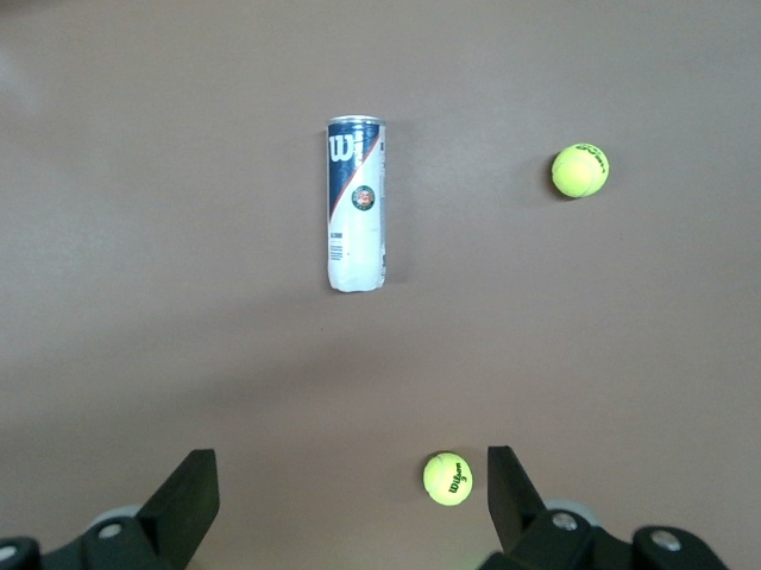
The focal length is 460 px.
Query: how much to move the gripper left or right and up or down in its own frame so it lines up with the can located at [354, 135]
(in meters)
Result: Left: 0.019 m, up: 0.193 m.
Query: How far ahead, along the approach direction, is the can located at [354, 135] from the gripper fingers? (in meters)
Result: About 0.404 m.
